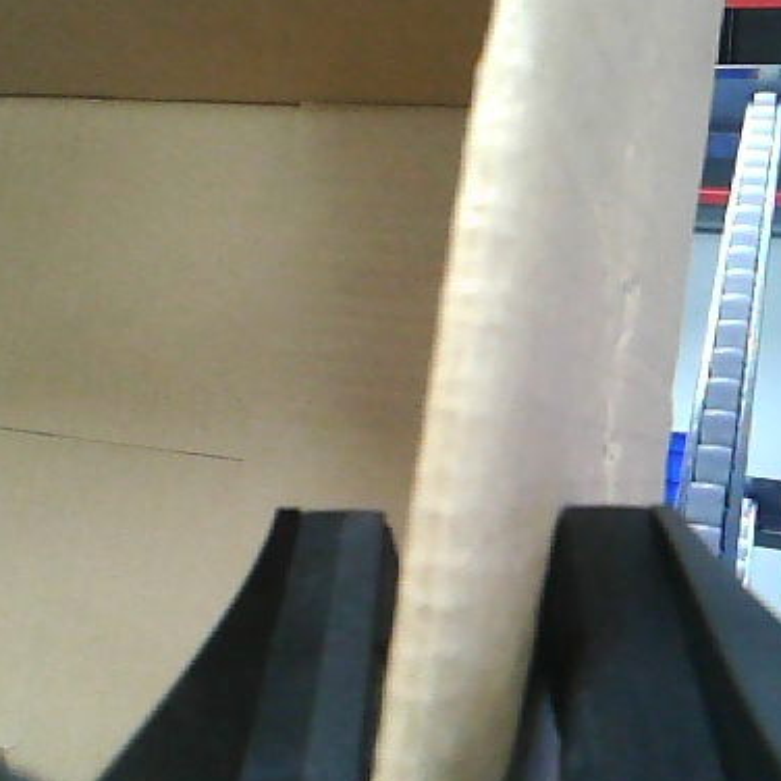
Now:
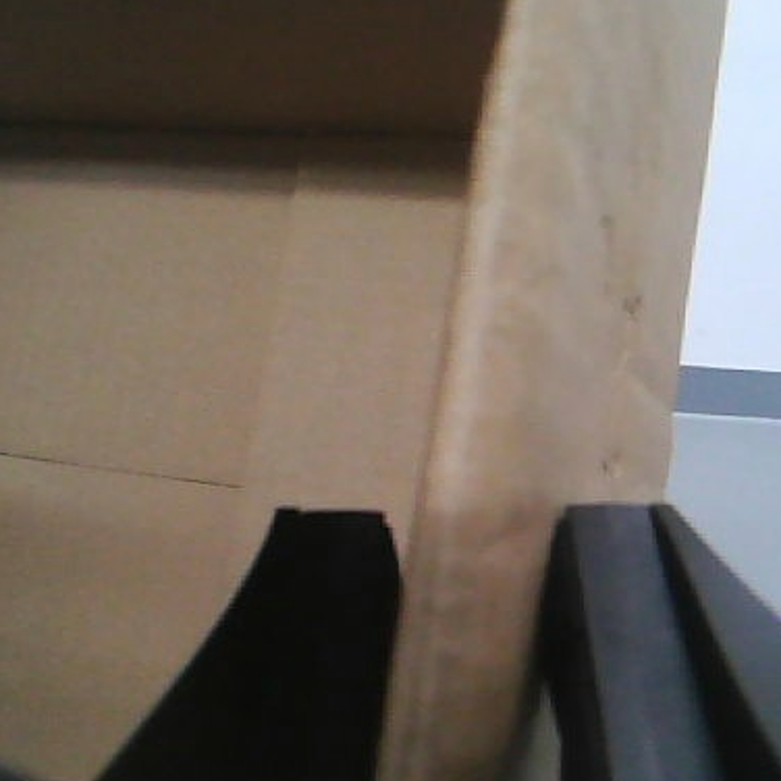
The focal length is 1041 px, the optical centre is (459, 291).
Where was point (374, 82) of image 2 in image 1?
[373, 70]
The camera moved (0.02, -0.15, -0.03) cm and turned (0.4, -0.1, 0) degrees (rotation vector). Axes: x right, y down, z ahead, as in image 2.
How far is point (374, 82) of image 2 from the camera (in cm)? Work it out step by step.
Match in image 1: (373, 70)
Lens distortion: small
Corrected for the turn = (373, 70) rotated by (-0.4, 0.1, 0) degrees = (375, 78)
Disparity in y = 78 - 82 = -4 px, too small to triangulate
Estimated depth: about 32.6 cm
